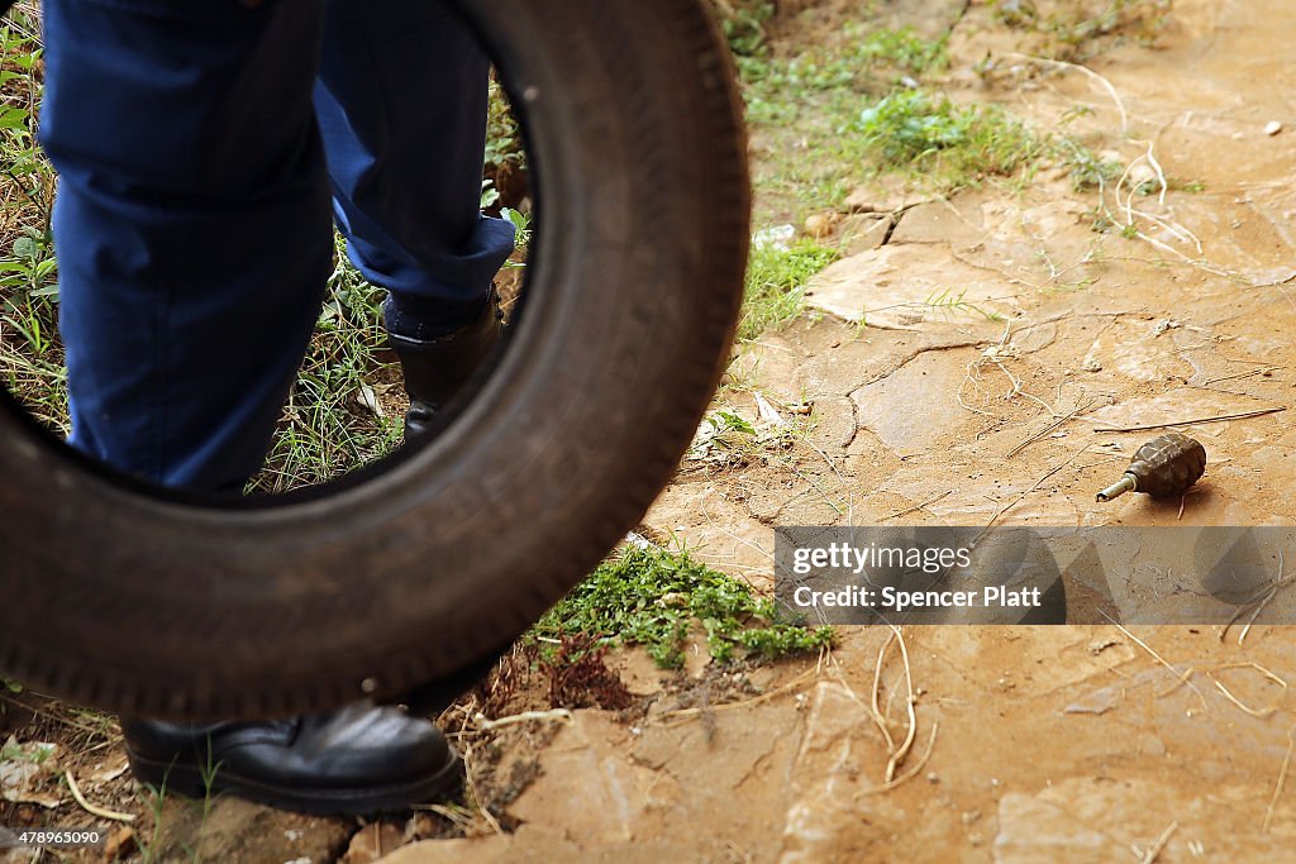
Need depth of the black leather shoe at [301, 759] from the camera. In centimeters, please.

151cm.

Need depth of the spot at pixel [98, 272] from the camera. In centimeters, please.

144cm.

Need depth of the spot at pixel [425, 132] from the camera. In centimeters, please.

172cm.

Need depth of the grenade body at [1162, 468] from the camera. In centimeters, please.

178cm.

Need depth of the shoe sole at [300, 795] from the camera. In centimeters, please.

151cm.

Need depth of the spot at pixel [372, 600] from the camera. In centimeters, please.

132cm.

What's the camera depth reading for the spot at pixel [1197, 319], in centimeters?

216cm.

